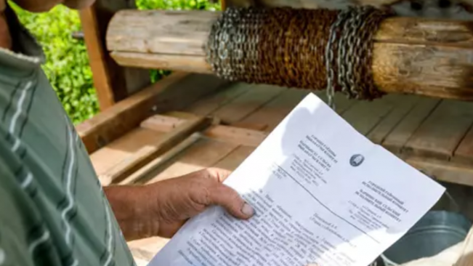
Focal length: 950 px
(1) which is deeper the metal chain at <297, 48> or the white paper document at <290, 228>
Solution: The metal chain
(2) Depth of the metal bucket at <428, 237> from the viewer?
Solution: 1.92 metres
